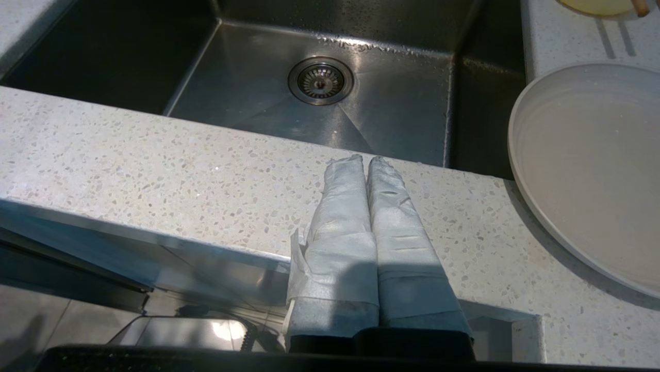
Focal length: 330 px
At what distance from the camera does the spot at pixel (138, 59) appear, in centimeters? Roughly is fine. I'd estimate 49 centimeters.
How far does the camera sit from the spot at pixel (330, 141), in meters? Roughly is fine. Maybe 0.55 meters.
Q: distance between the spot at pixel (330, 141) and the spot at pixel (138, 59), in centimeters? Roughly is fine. Roughly 31 centimeters.
